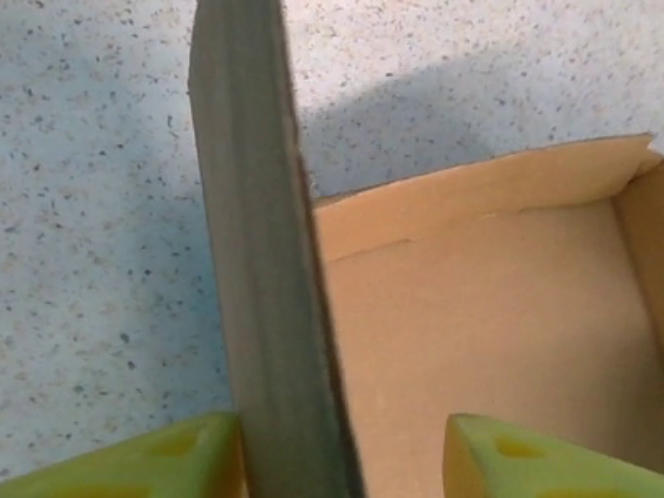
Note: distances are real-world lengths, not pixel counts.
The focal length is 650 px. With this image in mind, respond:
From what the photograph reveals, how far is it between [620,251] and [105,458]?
0.34 metres

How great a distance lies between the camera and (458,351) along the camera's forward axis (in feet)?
1.05

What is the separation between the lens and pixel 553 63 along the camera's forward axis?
1.293 feet

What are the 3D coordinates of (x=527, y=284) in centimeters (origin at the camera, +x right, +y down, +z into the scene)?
(10.1, 1.8, 33.6)

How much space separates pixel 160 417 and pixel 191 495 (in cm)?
22.0

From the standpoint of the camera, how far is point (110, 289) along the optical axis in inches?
11.05

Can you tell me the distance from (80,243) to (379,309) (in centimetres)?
13.9

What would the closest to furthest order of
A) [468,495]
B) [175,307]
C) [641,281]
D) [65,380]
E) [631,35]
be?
[468,495], [65,380], [175,307], [641,281], [631,35]

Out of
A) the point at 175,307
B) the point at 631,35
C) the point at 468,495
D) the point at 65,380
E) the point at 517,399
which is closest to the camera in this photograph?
the point at 468,495

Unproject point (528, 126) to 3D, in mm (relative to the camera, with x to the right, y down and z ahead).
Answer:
(116, -72, 376)

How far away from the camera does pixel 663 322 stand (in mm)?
342

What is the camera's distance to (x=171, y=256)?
0.29 m

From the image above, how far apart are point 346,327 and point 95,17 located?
0.19 m

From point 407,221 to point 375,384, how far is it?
0.252ft

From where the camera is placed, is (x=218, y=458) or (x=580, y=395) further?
(x=580, y=395)

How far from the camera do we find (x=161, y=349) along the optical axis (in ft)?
0.93

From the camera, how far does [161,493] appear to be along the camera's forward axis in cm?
6.9

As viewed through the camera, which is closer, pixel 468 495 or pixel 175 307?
pixel 468 495

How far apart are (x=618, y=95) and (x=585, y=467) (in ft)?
1.27

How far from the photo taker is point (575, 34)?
0.41 meters

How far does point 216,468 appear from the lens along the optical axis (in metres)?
0.08

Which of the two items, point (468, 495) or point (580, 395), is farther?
point (580, 395)

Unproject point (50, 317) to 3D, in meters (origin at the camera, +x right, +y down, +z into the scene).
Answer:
(-0.117, 0.028, 0.270)
